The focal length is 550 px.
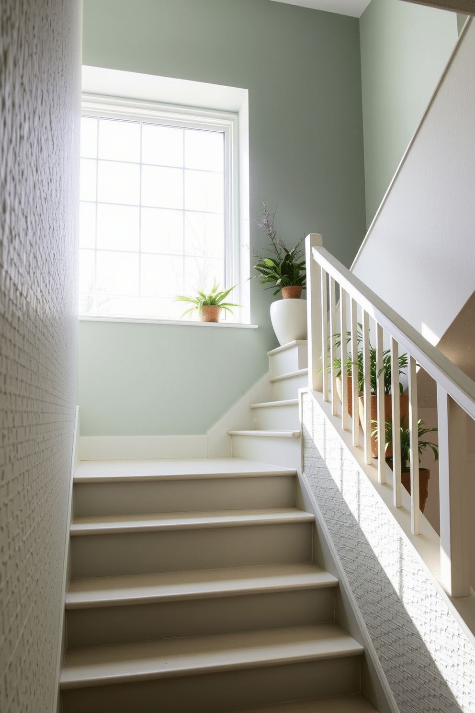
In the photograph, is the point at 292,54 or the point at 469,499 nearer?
the point at 469,499

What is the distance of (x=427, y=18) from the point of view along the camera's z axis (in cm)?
333

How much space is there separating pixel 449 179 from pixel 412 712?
1806 millimetres

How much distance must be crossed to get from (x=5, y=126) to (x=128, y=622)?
6.56 ft

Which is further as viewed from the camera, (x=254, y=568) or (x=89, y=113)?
(x=89, y=113)

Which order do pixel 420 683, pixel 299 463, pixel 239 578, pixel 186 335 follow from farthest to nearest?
pixel 186 335, pixel 299 463, pixel 239 578, pixel 420 683

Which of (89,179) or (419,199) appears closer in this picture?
(419,199)

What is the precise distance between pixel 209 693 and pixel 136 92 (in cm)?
377

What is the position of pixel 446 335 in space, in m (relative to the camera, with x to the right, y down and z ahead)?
(0.80, -0.08, 2.11)

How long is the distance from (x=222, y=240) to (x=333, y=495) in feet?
8.21

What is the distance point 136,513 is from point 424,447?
1.41m

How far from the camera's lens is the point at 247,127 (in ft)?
13.0

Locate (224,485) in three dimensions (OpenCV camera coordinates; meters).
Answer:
(-0.06, 0.59, 2.50)

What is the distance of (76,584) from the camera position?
79.8 inches

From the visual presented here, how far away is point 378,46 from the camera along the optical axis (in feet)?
13.0

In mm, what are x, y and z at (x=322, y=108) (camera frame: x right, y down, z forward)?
(630, -1852, 4086)

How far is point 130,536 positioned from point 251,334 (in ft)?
6.21

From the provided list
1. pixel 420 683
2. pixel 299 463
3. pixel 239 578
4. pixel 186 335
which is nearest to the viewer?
pixel 420 683

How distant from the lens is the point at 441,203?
83.4 inches

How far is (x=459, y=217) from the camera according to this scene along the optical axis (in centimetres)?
201

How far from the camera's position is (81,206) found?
390 cm

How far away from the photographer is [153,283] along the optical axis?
13.1ft

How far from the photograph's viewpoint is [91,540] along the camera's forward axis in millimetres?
2115
